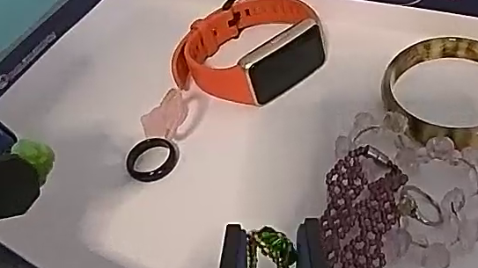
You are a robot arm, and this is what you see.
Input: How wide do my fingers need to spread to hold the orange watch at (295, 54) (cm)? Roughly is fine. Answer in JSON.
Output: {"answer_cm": 7}
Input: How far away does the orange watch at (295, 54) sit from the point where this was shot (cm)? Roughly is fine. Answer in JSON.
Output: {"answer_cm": 23}
